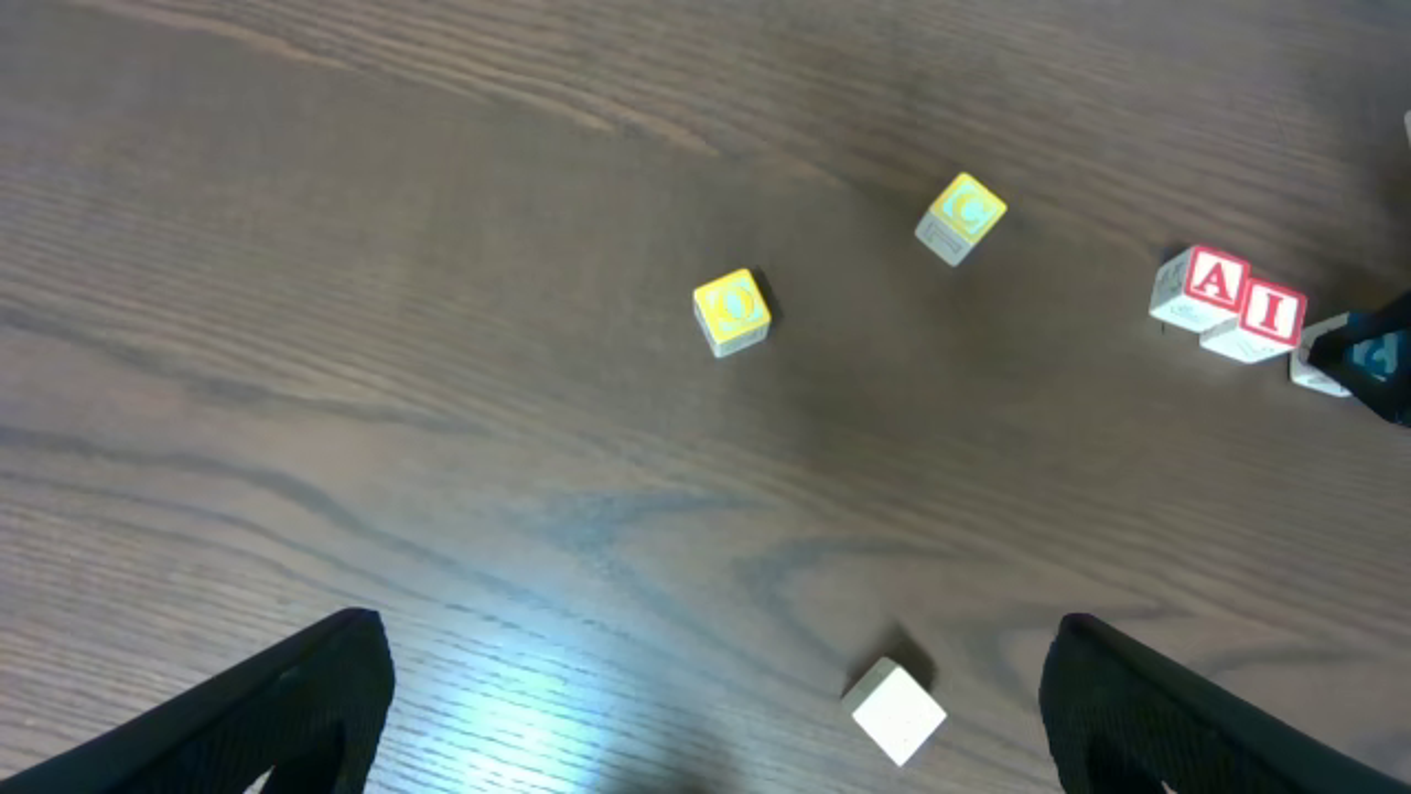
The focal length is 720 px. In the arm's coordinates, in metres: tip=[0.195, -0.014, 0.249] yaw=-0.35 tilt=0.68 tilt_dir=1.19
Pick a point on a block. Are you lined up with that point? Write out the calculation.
Block: pixel (889, 704)
Where the gripper would land if it went straight down: (694, 587)
Error right in the image ~ 0.086 m
Error up in the image ~ -0.049 m
Image right, in the arm's axes = (cos(yaw), sin(yaw)) = (cos(-0.35), sin(-0.35)) = (0.939, -0.343)
Image up, in the arm's axes = (-sin(yaw), cos(yaw)) = (0.343, 0.939)
Move = error right * image right + error up * image up = 0.086 * (0.939, -0.343) + (-0.049) * (0.343, 0.939) = (0.064, -0.076) m
Goal = tip + move = (0.195, -0.014) + (0.064, -0.076) = (0.259, -0.090) m
Distance to move = sqrt(0.064**2 + (-0.076)**2) = 0.099 m
Lined up (within 0.02 m)? 0.099 >= 0.02, so no
